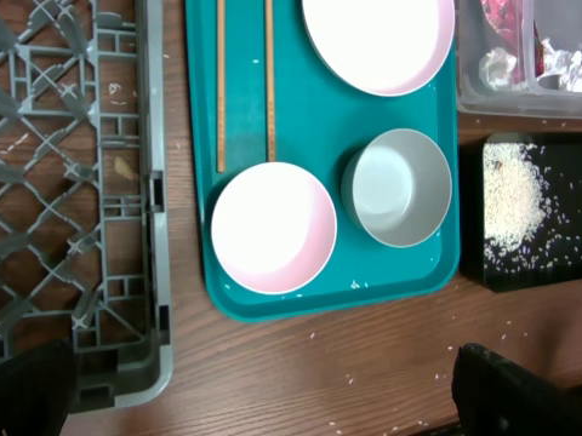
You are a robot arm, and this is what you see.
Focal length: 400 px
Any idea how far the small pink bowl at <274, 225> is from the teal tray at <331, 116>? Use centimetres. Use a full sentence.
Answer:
Measured point to point, the small pink bowl at <274, 225> and the teal tray at <331, 116> are 13.5 cm apart.
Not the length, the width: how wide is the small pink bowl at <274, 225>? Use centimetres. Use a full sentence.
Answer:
The true width of the small pink bowl at <274, 225> is 11.9 cm.
